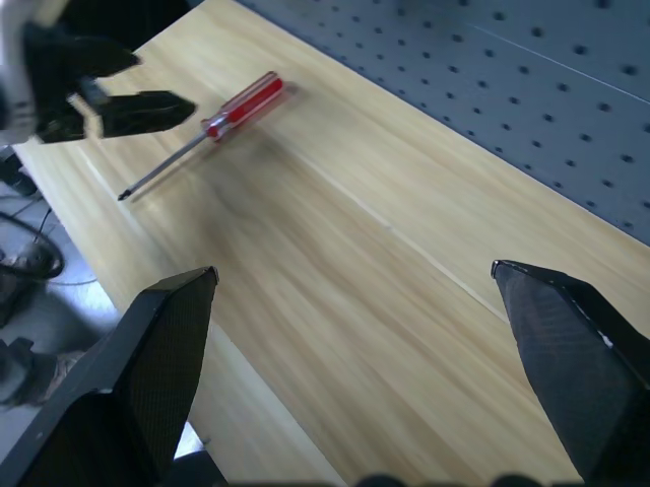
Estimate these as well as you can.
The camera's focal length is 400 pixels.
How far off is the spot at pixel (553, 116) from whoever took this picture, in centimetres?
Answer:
approx. 25 cm
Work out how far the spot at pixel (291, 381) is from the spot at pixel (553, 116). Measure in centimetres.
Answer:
approx. 24 cm
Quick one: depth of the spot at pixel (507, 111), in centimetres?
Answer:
approx. 27 cm
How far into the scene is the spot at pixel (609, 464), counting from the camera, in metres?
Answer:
approx. 0.07 m
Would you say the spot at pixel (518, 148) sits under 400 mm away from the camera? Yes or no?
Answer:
yes
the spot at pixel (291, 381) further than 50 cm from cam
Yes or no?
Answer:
no
